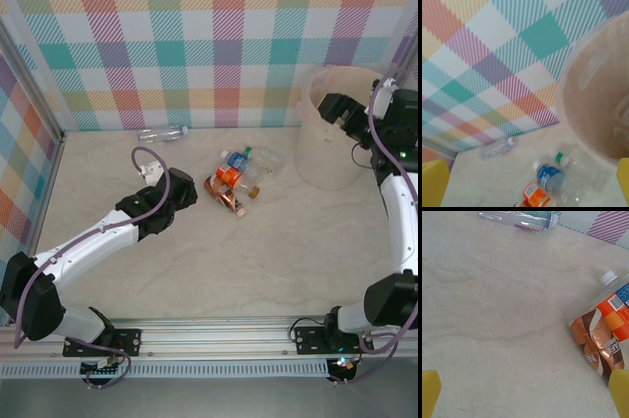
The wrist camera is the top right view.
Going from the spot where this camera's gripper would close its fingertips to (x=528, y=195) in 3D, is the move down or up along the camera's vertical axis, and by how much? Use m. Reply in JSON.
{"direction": "down", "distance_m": 0.215}

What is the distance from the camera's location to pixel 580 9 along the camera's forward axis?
334mm

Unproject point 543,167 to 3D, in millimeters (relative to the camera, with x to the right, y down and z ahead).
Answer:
(52, 181, 479)

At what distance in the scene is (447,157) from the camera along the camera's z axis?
0.97 metres

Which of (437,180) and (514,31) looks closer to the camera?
(437,180)

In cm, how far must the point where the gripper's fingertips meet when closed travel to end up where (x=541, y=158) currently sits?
51.0

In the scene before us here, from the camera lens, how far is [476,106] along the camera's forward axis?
63.1cm

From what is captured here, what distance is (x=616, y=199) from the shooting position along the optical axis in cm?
38.0

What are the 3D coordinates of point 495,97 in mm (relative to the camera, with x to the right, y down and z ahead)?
(-101, -21, 576)

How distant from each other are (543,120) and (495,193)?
32.1 centimetres

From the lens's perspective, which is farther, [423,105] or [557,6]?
[423,105]

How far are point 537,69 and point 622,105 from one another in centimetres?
26.3

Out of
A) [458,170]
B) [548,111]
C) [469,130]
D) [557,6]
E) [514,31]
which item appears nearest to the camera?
[557,6]

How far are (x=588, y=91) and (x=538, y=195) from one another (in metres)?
0.31

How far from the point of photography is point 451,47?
17.33 inches

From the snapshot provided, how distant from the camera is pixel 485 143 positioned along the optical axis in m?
0.86

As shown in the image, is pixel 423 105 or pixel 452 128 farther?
pixel 452 128

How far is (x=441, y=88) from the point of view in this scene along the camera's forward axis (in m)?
0.57

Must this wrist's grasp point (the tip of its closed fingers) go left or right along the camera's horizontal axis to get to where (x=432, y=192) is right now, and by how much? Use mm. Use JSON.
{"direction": "left", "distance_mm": 48}

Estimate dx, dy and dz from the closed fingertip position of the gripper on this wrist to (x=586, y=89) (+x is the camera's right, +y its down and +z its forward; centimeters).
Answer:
(10.3, -6.0, 20.2)

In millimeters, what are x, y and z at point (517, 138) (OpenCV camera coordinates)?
(-31, 145, 710)

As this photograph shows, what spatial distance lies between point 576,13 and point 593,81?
15.0 cm

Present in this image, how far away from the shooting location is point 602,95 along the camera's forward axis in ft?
1.07

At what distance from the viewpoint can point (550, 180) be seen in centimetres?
44.5

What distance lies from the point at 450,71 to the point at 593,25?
405 millimetres

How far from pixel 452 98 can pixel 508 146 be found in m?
0.28

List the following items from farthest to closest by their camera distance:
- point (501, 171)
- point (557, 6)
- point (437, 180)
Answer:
1. point (501, 171)
2. point (557, 6)
3. point (437, 180)
